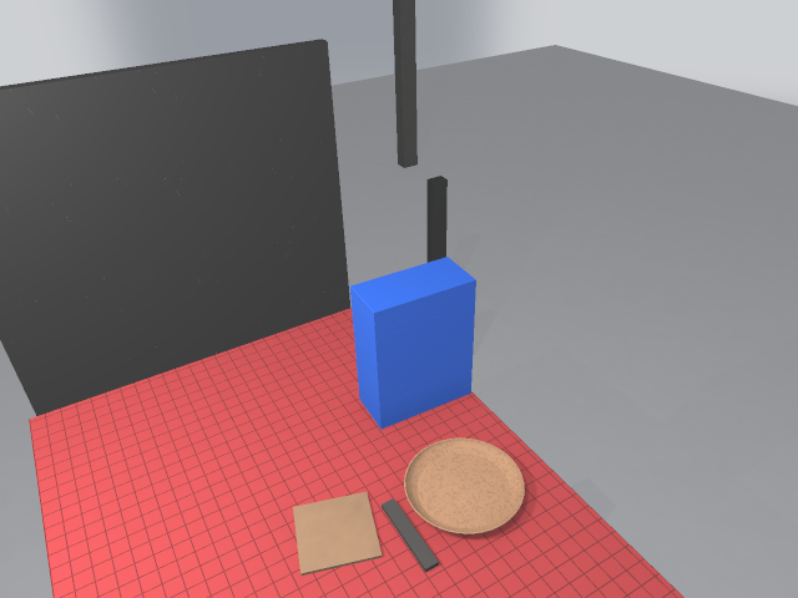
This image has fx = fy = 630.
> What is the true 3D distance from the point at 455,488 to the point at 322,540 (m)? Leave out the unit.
0.160
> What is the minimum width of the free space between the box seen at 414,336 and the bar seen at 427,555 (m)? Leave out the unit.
0.114
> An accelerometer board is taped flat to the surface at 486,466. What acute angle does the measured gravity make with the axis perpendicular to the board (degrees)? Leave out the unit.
1
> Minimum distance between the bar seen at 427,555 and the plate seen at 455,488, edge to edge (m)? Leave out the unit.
0.011
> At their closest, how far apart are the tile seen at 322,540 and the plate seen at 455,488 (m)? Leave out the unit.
0.042
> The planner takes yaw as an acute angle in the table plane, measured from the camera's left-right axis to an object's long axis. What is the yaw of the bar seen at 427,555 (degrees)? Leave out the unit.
60
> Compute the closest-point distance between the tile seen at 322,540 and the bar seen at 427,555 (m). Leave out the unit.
0.012
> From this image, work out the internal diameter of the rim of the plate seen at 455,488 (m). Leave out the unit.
0.133
